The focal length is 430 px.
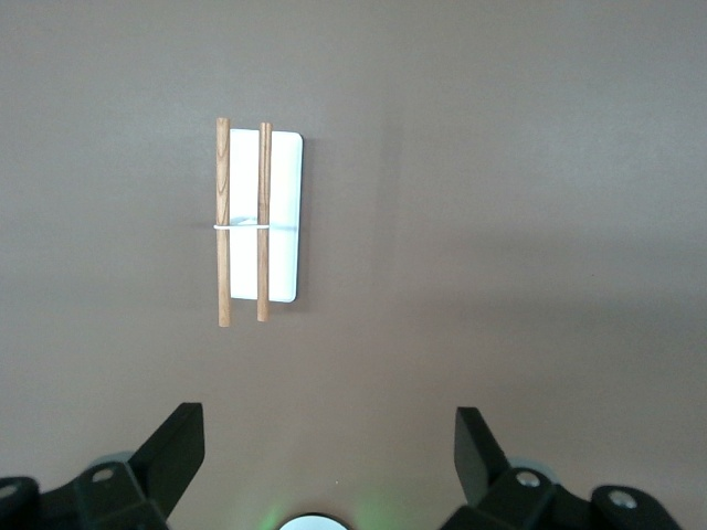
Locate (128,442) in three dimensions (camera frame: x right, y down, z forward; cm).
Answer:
(-37.6, 28.4, 69.9)

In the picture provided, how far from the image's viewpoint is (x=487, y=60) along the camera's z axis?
559 millimetres

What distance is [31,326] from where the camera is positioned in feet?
2.186

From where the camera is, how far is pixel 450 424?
66.2 centimetres

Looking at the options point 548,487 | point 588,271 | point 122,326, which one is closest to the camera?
point 548,487

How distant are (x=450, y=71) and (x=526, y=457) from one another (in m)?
0.584

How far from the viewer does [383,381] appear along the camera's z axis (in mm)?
655

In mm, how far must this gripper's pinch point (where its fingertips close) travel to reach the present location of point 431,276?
473

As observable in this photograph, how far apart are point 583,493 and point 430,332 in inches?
14.24

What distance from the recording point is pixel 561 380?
63.8cm

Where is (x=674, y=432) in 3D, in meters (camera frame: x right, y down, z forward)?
(0.482, 0.247, 0.644)

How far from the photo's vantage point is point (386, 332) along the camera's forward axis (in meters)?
0.640

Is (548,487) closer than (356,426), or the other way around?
(548,487)

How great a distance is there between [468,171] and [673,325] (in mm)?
373

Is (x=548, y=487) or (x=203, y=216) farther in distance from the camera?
(x=203, y=216)

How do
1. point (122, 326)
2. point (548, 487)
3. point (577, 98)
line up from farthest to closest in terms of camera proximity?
1. point (122, 326)
2. point (577, 98)
3. point (548, 487)

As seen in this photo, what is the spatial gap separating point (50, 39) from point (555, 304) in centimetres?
79.6

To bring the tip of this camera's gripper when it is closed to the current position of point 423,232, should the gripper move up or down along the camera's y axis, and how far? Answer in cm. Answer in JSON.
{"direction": "up", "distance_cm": 11.5}

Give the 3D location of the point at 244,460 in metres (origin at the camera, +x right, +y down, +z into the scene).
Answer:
(-0.183, 0.312, 0.694)

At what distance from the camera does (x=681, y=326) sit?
24.13 inches

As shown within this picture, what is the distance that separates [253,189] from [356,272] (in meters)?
0.187

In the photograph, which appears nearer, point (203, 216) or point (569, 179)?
point (569, 179)

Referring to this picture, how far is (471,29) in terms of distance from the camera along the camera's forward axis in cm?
55.3

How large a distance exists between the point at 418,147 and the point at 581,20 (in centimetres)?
25.8

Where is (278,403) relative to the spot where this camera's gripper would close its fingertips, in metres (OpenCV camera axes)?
(-0.112, 0.148, 0.507)

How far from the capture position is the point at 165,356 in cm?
66.6

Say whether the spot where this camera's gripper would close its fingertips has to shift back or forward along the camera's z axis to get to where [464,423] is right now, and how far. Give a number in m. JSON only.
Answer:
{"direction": "back", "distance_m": 0.025}
